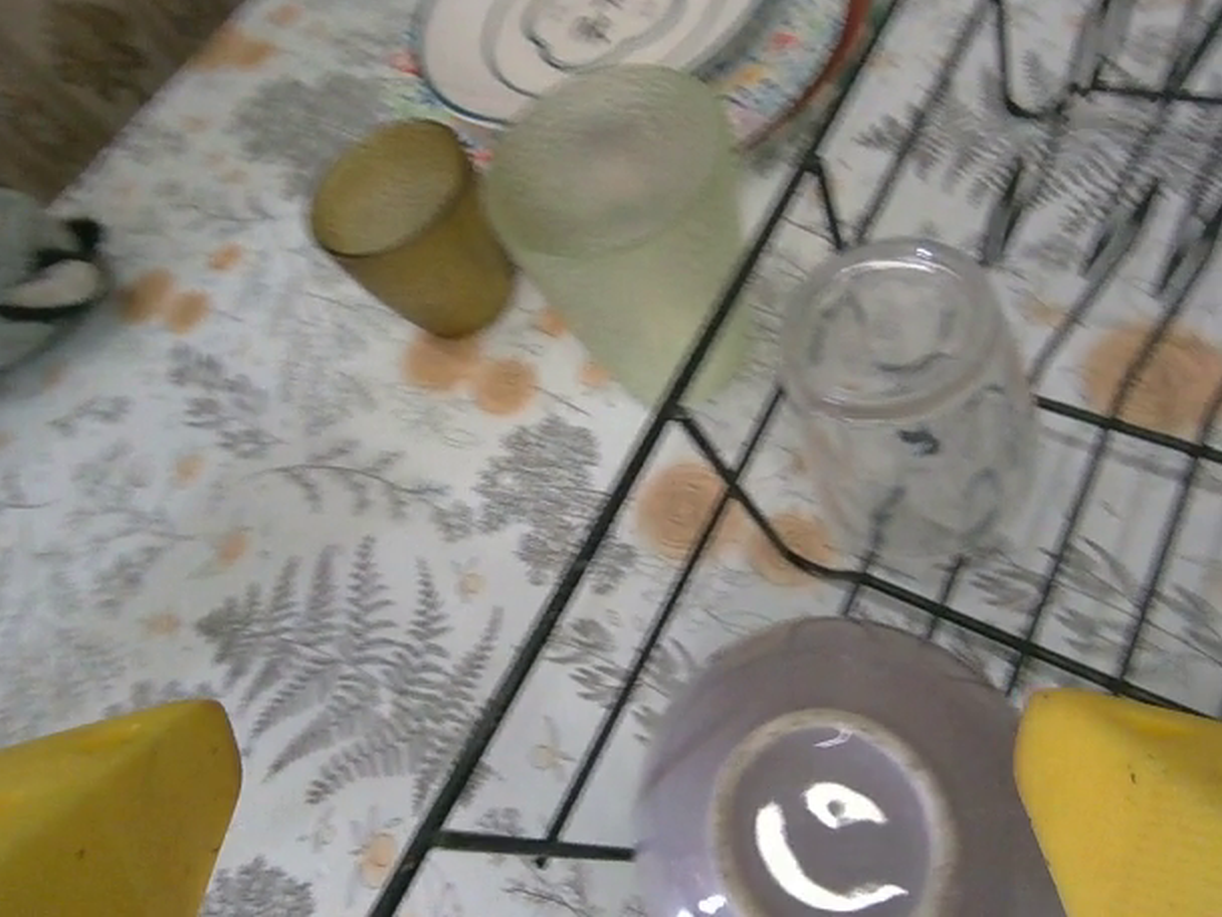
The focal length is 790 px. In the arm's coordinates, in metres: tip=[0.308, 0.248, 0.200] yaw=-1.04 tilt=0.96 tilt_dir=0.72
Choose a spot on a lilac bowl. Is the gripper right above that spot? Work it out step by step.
Lilac bowl: pixel (827, 775)
Going straight down, the gripper lands at: (740, 790)
Offset right in the picture ≈ 0.019 m
Offset up in the picture ≈ 0.002 m
Picture right, in the arm's axes = (cos(yaw), sin(yaw)) = (cos(-1.04), sin(-1.04)) = (0.506, -0.862)
Picture up, in the arm's axes = (-sin(yaw), cos(yaw)) = (0.862, 0.506)
Move = offset right × picture right + offset up × picture up = 0.019 × (0.506, -0.862) + 0.002 × (0.862, 0.506) = (0.011, -0.015) m
Goal = tip + move = (0.308, 0.248) + (0.011, -0.015) = (0.319, 0.233) m
Length of the move = √(0.011² + (-0.015)²) = 0.019 m
Lined up (within 0.02 m)? 0.019 < 0.02, so yes
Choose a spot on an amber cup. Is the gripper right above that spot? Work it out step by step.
Amber cup: pixel (398, 218)
Going straight down, the gripper lands at: (740, 790)
Offset right in the picture ≈ -0.131 m
Offset up in the picture ≈ 0.233 m
Picture right, in the arm's axes = (cos(yaw), sin(yaw)) = (cos(-1.04), sin(-1.04)) = (0.506, -0.862)
Picture up, in the arm's axes = (-sin(yaw), cos(yaw)) = (0.862, 0.506)
Move = offset right × picture right + offset up × picture up = -0.131 × (0.506, -0.862) + 0.233 × (0.862, 0.506) = (0.135, 0.231) m
Goal = tip + move = (0.308, 0.248) + (0.135, 0.231) = (0.443, 0.479) m
Length of the move = √(0.135² + 0.231²) = 0.268 m
Lined up (within 0.02 m)? 0.268 ≥ 0.02, so no
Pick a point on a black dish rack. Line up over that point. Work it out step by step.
Black dish rack: pixel (1210, 3)
Going straight down, the gripper lands at: (740, 790)
Offset right in the picture ≈ 0.224 m
Offset up in the picture ≈ 0.311 m
Picture right, in the arm's axes = (cos(yaw), sin(yaw)) = (cos(-1.04), sin(-1.04)) = (0.506, -0.862)
Picture up, in the arm's axes = (-sin(yaw), cos(yaw)) = (0.862, 0.506)
Move = offset right × picture right + offset up × picture up = 0.224 × (0.506, -0.862) + 0.311 × (0.862, 0.506) = (0.381, -0.036) m
Goal = tip + move = (0.308, 0.248) + (0.381, -0.036) = (0.689, 0.212) m
Length of the move = √(0.381² + (-0.036)²) = 0.383 m
Lined up before moving (within 0.02 m)? 0.383 ≥ 0.02, so no
